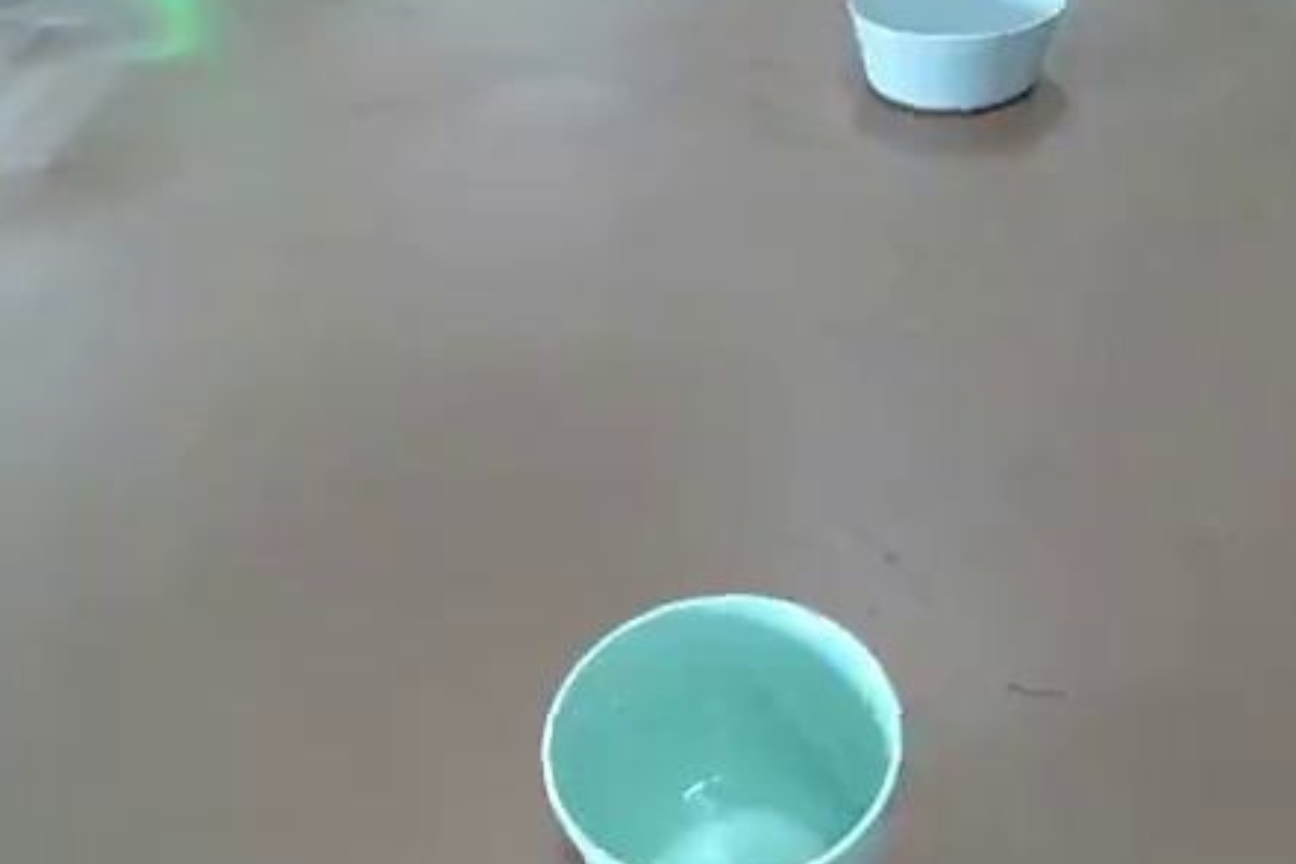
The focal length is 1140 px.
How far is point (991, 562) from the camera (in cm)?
38.3
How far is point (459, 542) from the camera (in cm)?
41.1
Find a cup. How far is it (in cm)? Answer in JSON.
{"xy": [721, 739], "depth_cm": 29.9}
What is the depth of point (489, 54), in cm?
75.3
